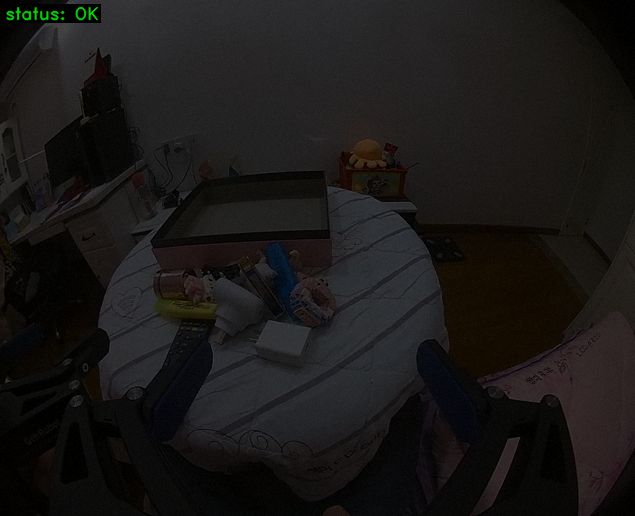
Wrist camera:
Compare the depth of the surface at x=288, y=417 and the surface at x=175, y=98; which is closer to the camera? Looking at the surface at x=288, y=417 and the surface at x=175, y=98, the camera sits closer to the surface at x=288, y=417.
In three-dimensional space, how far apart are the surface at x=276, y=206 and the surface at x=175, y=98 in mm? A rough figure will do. Straight-line distance, the surface at x=276, y=206 to the surface at x=175, y=98: 1136 mm.
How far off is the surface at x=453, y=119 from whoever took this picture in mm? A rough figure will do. The surface at x=453, y=119 sits 1092 mm from the camera.
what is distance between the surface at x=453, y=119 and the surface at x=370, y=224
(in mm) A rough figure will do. Going straight from the surface at x=453, y=119 to the surface at x=370, y=224 covers 1312 mm.
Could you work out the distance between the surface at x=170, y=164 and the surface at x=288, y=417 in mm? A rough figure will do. Between the surface at x=170, y=164 and the surface at x=288, y=417, the distance is 1475 mm.
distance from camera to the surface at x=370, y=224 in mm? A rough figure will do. Along the camera's viewing axis, the surface at x=370, y=224 is 424 mm out.
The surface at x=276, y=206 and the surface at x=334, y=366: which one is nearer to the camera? Between the surface at x=276, y=206 and the surface at x=334, y=366, the one closer to the camera is the surface at x=334, y=366.
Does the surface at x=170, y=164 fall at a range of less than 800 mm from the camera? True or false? false
